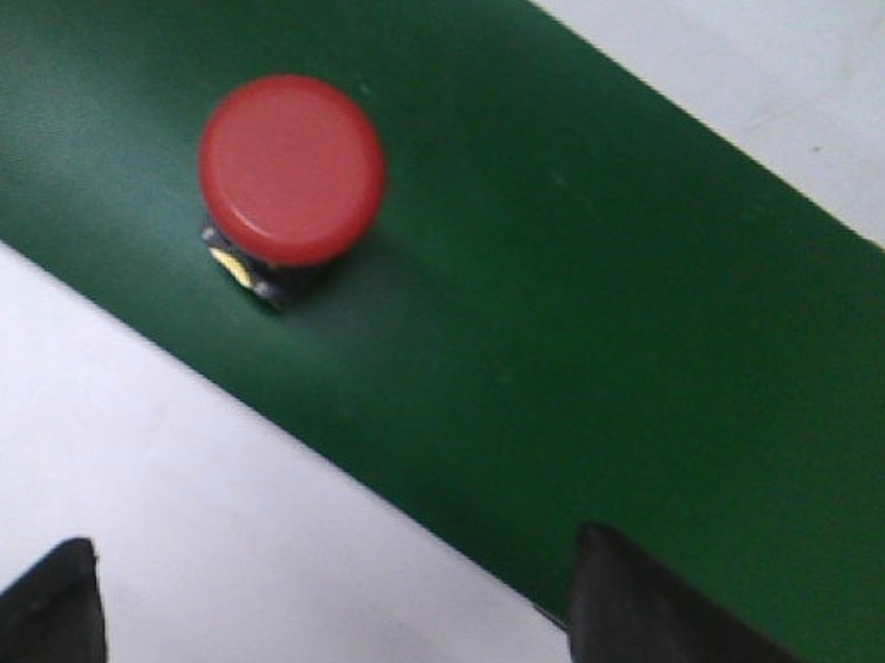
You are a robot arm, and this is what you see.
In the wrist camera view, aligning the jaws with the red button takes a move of 0.5 inches left and 1.9 inches up.
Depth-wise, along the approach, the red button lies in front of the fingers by 4.1 inches.
